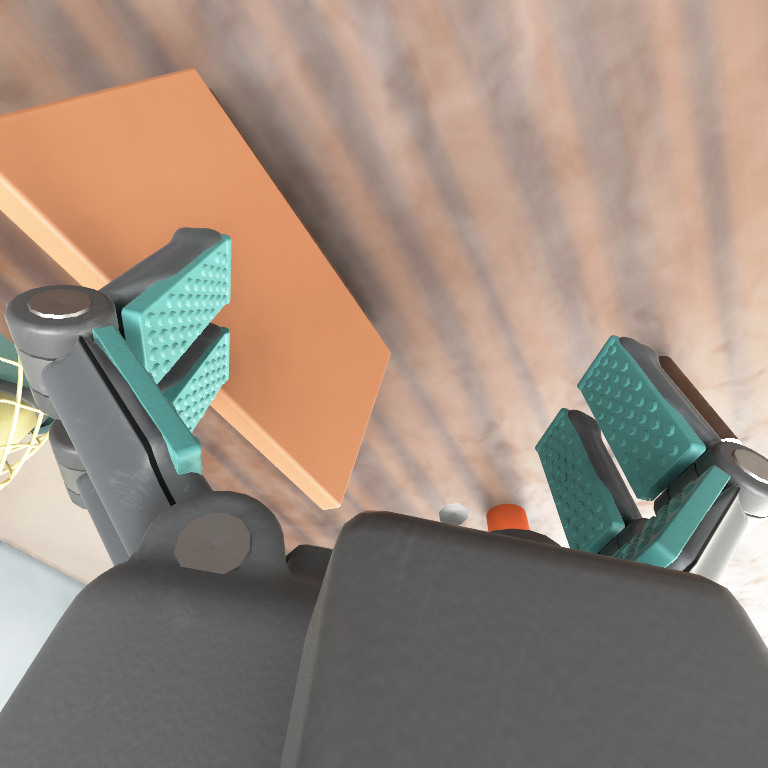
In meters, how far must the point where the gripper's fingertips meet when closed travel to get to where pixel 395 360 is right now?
0.22

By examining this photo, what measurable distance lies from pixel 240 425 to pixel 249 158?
135 millimetres

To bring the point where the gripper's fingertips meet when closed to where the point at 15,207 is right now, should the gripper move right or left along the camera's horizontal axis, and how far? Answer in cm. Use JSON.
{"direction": "left", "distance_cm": 11.3}

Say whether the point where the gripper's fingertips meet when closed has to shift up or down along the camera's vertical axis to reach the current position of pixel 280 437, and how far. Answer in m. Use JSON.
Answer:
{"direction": "down", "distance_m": 0.031}

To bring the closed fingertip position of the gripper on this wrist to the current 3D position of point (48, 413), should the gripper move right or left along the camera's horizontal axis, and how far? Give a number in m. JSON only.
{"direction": "left", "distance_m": 0.071}

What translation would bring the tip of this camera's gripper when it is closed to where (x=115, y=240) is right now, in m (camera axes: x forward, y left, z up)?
(0.003, 0.096, 0.039)

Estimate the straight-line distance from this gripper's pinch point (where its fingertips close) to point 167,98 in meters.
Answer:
0.15

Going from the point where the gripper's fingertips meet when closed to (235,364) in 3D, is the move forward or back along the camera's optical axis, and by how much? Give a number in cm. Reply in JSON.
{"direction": "forward", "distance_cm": 3.2}

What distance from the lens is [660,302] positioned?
307 millimetres

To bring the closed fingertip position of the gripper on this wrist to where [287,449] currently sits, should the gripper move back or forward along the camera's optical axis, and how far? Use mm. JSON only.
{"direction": "forward", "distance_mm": 43}

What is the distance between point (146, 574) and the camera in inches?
1.68

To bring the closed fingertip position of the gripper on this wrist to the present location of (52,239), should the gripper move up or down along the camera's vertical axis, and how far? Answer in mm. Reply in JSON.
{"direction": "up", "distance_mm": 35}

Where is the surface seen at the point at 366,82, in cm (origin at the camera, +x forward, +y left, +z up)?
(23.8, 1.0, 17.1)

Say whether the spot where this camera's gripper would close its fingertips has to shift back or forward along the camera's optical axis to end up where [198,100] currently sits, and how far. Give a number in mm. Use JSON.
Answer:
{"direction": "forward", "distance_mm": 54}

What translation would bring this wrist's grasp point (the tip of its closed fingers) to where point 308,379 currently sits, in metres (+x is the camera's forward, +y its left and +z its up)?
(0.067, 0.043, -0.007)

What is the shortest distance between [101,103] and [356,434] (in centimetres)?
16.9

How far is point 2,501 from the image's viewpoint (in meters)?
1.85

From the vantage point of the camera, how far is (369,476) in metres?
0.45

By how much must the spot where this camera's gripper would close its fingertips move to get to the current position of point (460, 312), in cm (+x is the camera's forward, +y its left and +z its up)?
(18.7, -5.1, 4.6)

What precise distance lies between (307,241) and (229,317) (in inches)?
3.28
